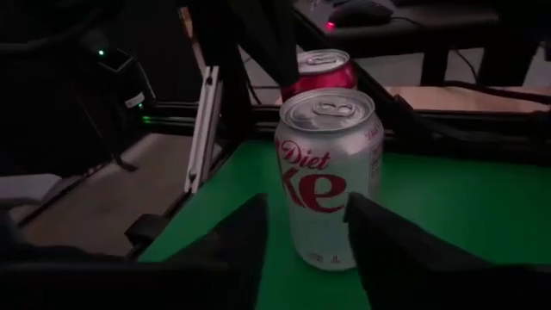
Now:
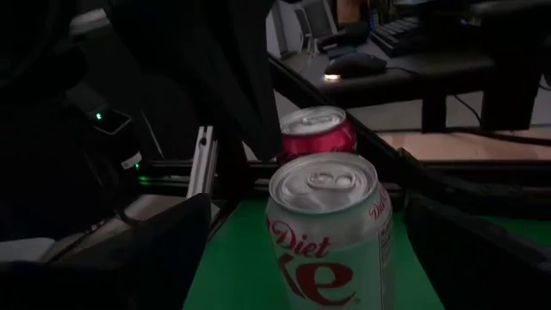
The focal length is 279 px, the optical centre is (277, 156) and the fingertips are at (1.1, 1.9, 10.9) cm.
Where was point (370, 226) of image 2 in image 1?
[364, 145]
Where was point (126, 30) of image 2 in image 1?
out of view
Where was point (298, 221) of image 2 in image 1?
[305, 139]
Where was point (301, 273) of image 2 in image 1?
[304, 183]
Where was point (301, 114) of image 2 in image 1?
[308, 55]
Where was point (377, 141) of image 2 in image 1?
[375, 86]
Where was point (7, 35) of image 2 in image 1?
out of view
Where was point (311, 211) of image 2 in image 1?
[316, 130]
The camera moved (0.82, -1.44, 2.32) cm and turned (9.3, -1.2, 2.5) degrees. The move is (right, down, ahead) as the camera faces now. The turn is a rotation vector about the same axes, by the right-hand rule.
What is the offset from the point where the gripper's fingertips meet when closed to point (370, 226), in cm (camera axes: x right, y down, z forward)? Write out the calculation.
Match in image 1: (364, 145)
Lens distortion: small
Corrected for the turn = (364, 145) rotated by (-9.3, 1.2, -2.5) degrees = (371, 187)
Parallax in y = 187 - 226 = -39 px
Pixels from centre = 187 - 156 = 31 px
Depth = (focal length * move down - pixels from centre * move ahead) / parallax = (279 * (-1.44) - 31 * 2.32) / (-39) = (-401.76 - 71.92) / (-39) = -473.68 / (-39) = 12.1 cm
Right of the camera = (x - centre x) * depth / focal length = (370 - 277) * 12.1 / 279 = 4.0 cm
Down from the camera = (y - centre y) * depth / focal length = (226 - 156) * 12.1 / 279 = 3.0 cm
Offset = (right, down, depth) - fingertips = (4.0, 3.0, 12.1) - (1.1, 1.9, 10.9) = (2.9, 1.1, 1.2) cm
Between the fingers? maybe
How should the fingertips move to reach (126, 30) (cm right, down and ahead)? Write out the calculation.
Match in image 1: out of view, so can't triangulate
Estimated depth: about 10.2 cm
Right of the camera = (x - centre x) * depth / focal length = (126 - 277) * 10.2 / 279 = -5.5 cm
Down from the camera = (y - centre y) * depth / focal length = (30 - 156) * 10.2 / 279 = -4.6 cm
Offset = (right, down, depth) - fingertips = (-5.5, -4.6, 10.2) - (1.1, 1.9, 10.9) = (-6.6, -6.5, -0.7) cm
Between the fingers? no
